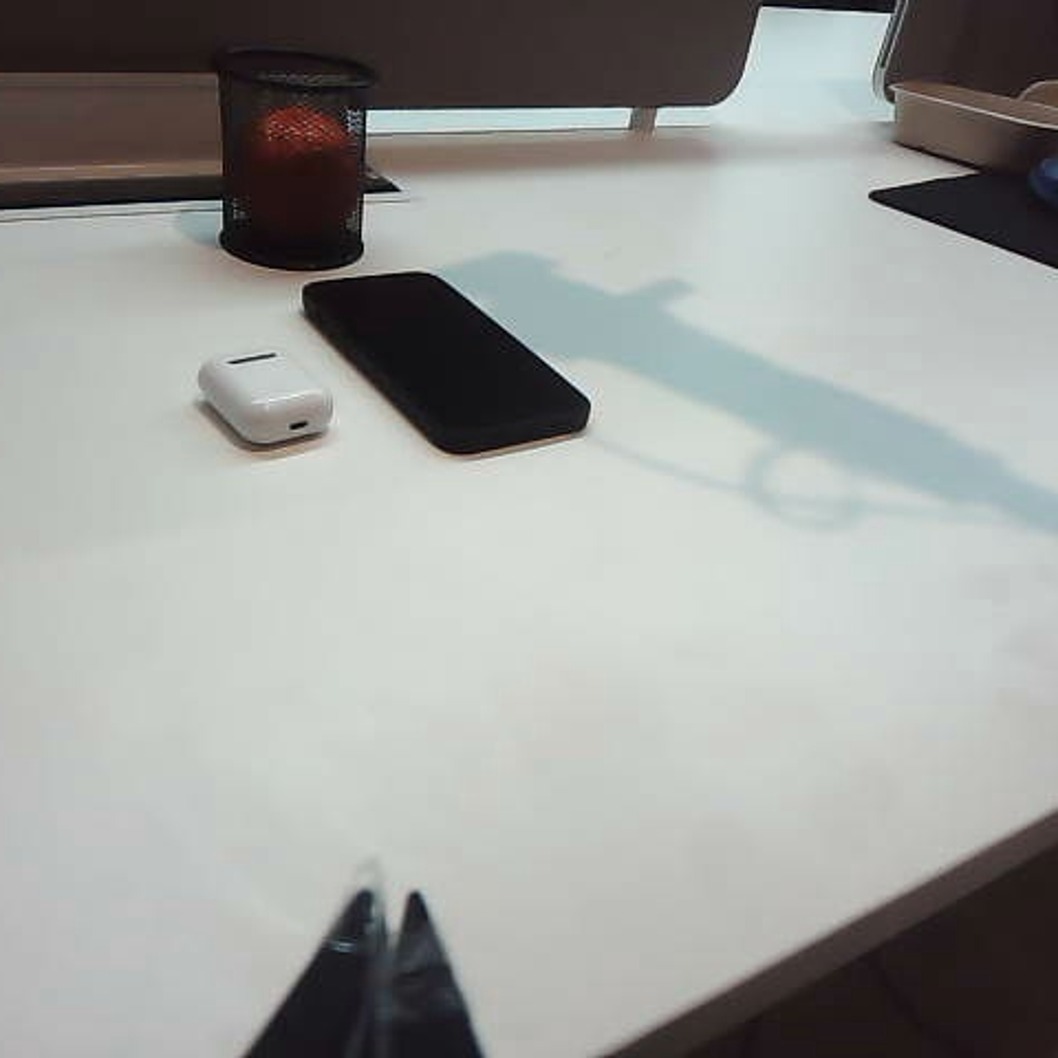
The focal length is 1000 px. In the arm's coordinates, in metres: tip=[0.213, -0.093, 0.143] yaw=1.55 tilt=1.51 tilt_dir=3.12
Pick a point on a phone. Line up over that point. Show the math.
Phone: at (474, 391)
Where the gripper would land: below the image
Error right in the image: about 0.008 m
Error up in the image: about 0.352 m
Image right, in the arm's axes = (cos(yaw), sin(yaw)) = (cos(1.55), sin(1.55)) = (0.021, 1.000)
Image up, in the arm's axes = (-sin(yaw), cos(yaw)) = (-1.000, 0.021)
Move = error right * image right + error up * image up = 0.008 * (0.021, 1.000) + 0.352 * (-1.000, 0.021) = (-0.352, 0.015) m
Goal = tip + move = (0.213, -0.093) + (-0.352, 0.015) = (-0.139, -0.078) m
Distance to move = sqrt((-0.352)^2 + 0.015^2) = 0.352 m
Already lined up (within 0.02 m)? 0.352 >= 0.02, so no
